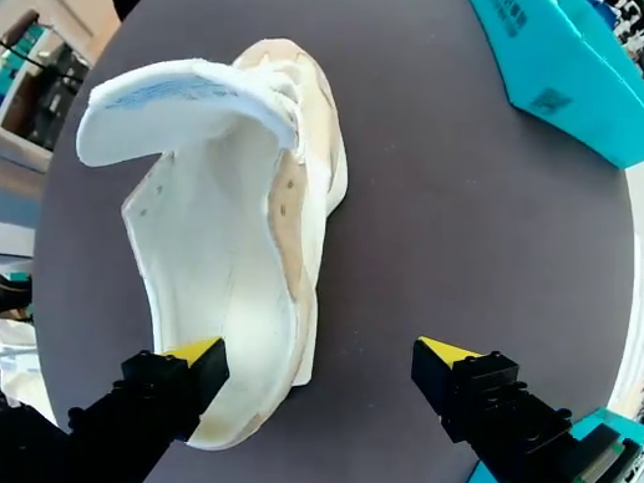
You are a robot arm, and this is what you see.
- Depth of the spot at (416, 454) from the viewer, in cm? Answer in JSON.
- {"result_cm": 18.2}
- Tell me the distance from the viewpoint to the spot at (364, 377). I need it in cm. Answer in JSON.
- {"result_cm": 19.4}
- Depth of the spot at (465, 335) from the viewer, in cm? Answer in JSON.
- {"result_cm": 19.5}
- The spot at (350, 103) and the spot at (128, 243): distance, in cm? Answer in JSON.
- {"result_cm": 25.5}
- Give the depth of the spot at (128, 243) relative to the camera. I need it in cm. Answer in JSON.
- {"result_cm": 21.1}
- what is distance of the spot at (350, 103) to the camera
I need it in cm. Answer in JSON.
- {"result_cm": 22.0}
